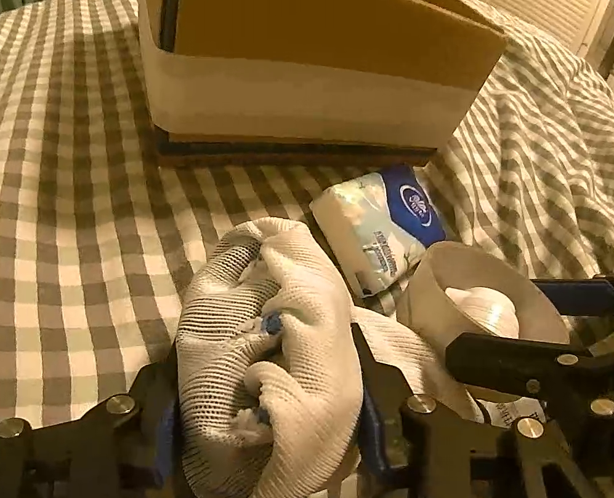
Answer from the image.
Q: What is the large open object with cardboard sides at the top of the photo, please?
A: A box.
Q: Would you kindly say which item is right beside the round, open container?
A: The small tissue pack.
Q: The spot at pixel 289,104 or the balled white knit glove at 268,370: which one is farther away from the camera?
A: The spot at pixel 289,104
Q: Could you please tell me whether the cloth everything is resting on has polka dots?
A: No, it has a checked pattern.
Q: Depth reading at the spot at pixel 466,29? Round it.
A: About 0.16 metres
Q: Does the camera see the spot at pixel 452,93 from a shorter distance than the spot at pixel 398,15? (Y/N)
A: N
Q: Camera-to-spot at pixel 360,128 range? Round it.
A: About 0.19 metres
